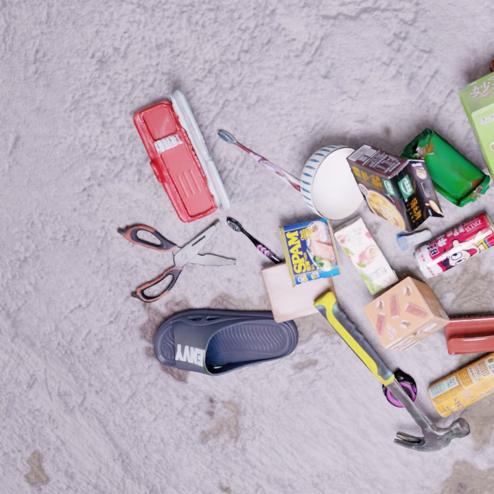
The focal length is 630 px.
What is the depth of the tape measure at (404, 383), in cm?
109.4
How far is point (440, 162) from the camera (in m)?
0.904
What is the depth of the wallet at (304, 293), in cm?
106.9
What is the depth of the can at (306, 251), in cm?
102.3
